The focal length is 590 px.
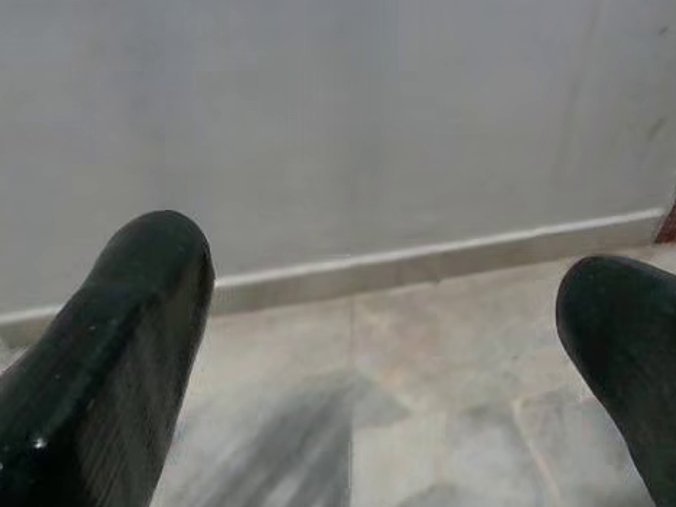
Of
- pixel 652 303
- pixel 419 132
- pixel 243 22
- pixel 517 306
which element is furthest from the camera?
pixel 517 306

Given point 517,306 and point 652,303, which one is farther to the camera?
point 517,306

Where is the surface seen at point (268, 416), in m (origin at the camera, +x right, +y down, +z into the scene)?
(-0.112, 0.261, 0.953)

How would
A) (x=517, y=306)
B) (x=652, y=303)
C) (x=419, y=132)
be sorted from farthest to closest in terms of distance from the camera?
(x=517, y=306) > (x=419, y=132) > (x=652, y=303)

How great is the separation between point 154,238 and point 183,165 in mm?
828

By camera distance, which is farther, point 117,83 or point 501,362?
point 501,362

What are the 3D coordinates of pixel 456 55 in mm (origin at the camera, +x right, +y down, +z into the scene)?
(175, -293, 852)

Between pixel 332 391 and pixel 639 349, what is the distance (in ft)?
3.044

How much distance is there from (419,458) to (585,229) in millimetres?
565

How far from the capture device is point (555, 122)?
96.1cm

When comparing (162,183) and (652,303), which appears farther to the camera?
(162,183)

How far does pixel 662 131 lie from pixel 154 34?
865mm

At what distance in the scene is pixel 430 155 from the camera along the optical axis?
95.8cm

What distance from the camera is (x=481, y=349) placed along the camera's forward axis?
3.388 feet

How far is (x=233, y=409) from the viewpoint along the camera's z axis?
0.963m

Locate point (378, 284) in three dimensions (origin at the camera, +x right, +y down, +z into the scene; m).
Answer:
(0.076, 0.059, 1.126)

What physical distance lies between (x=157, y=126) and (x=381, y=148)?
34.1 centimetres

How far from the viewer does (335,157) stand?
0.924 meters

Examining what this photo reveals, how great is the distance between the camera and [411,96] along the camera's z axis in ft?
2.882

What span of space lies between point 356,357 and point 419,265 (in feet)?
0.712

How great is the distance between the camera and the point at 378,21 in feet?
2.637

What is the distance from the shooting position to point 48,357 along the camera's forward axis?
0.063m

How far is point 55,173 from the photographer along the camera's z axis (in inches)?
33.69
